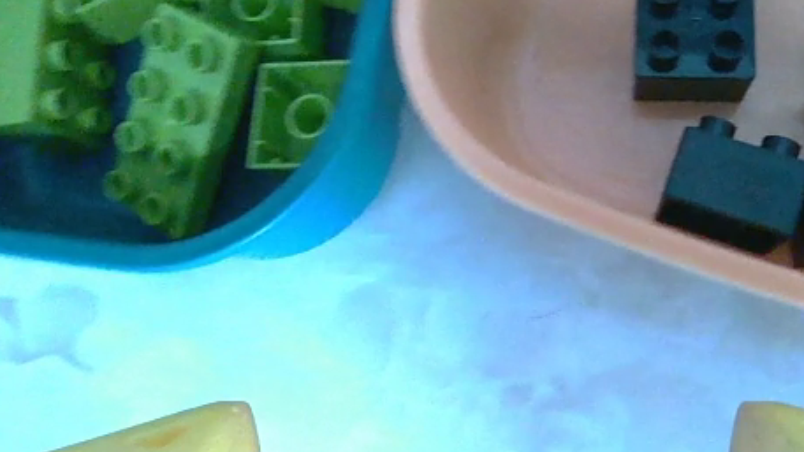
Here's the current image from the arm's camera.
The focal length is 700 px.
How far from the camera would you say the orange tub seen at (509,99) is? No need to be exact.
Looks like 21 centimetres.
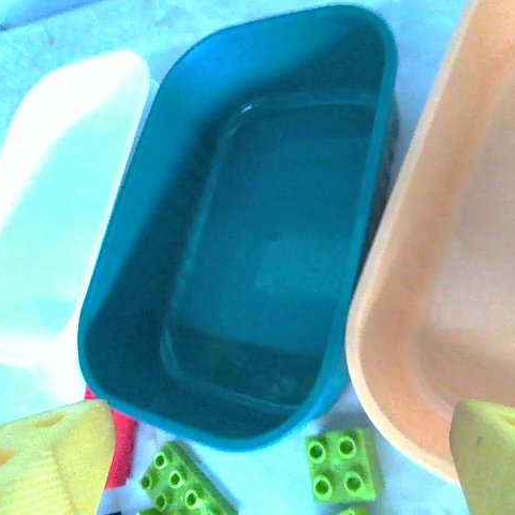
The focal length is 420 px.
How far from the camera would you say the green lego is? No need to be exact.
Looks like 20 centimetres.
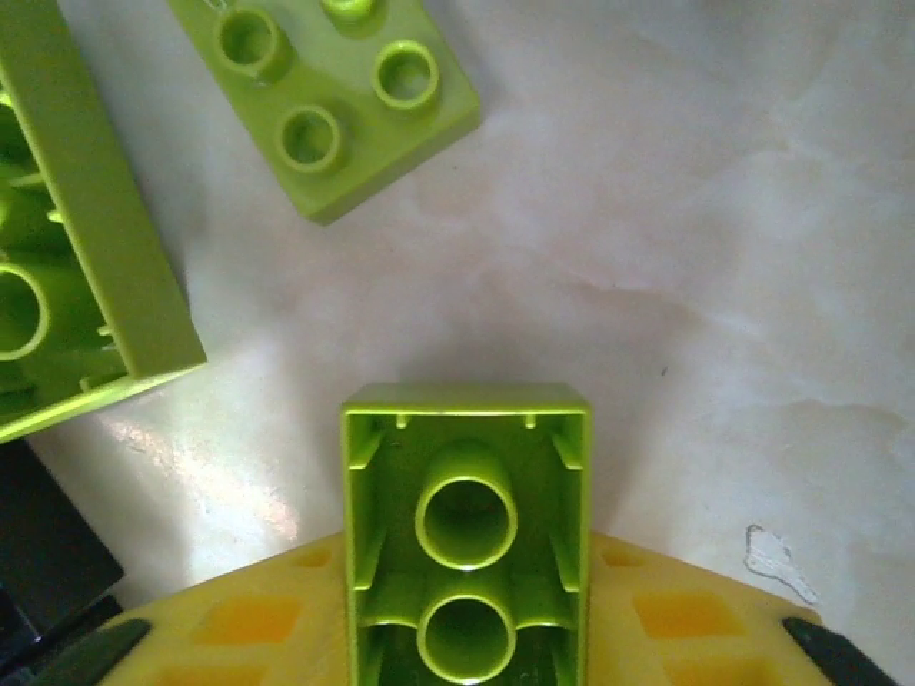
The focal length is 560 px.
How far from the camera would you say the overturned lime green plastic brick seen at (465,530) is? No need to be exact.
Looks like 8 centimetres.
